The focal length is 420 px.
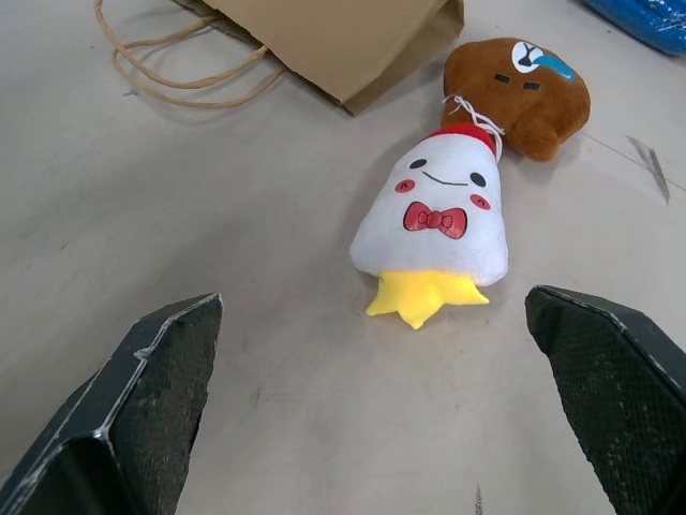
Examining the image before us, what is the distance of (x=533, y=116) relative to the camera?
26.4 cm

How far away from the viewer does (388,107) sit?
29.3 cm

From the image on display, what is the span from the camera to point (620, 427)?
0.070 meters

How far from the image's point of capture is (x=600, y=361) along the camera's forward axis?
0.247 ft

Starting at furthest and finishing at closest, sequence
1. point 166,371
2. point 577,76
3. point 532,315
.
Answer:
point 577,76 → point 532,315 → point 166,371

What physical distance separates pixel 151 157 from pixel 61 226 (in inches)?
2.37

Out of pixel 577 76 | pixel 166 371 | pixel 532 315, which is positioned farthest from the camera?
pixel 577 76

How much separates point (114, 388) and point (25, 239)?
6.95 inches

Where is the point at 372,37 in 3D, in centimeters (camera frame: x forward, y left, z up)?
(28.0, -2.4, 14.8)

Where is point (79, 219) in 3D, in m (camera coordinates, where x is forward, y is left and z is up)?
(0.205, 0.126, 0.019)

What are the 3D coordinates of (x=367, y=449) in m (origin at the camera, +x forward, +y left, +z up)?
(0.172, -0.012, -0.079)

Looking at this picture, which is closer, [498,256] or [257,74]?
[498,256]

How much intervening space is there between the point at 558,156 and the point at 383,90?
5.25 inches

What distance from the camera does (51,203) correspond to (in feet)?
0.678

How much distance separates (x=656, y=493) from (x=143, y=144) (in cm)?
25.6

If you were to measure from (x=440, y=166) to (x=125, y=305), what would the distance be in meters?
0.162

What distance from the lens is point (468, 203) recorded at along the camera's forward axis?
19.6cm

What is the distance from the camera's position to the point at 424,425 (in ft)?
0.593

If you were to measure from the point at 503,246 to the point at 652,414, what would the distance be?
13.9 centimetres

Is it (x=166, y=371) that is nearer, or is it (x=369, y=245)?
(x=166, y=371)

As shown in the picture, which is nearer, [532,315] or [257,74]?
[532,315]

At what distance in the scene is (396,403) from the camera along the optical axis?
184mm

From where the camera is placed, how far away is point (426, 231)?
19.1cm
